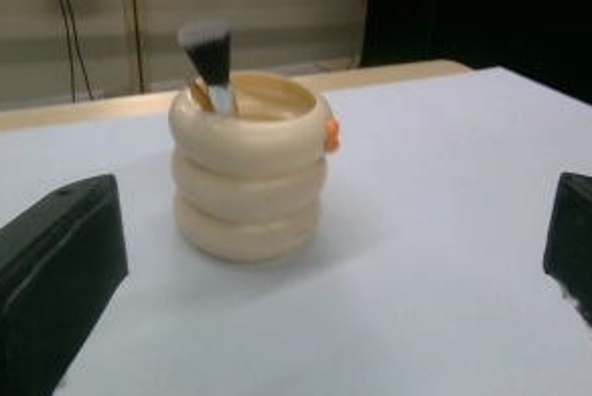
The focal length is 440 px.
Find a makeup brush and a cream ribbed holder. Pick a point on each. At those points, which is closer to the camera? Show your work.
Makeup brush: pixel (205, 35), depth: about 21.0 cm
Cream ribbed holder: pixel (250, 157), depth: about 23.8 cm
Compare the depths: 21.0 < 23.8
Answer: makeup brush
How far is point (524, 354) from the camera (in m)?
0.24
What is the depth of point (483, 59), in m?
1.36
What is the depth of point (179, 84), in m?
1.61
